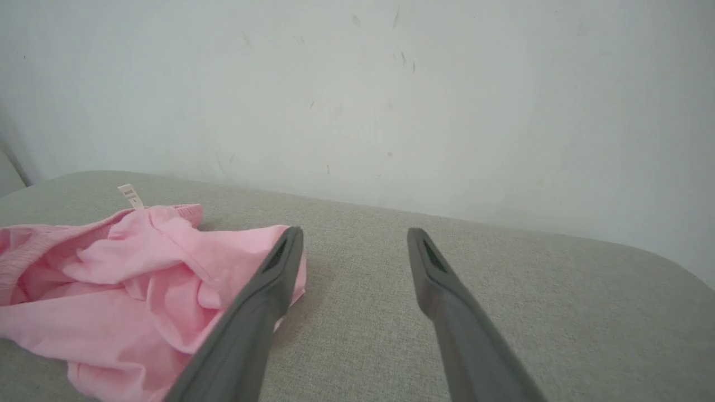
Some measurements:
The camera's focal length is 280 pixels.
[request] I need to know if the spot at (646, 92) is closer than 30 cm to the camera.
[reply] no
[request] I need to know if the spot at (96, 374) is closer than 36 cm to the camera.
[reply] yes
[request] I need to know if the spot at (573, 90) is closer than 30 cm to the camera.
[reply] no
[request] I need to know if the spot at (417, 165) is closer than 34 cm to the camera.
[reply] no
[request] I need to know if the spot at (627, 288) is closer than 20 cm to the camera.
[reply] no
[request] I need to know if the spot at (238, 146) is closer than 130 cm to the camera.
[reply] yes
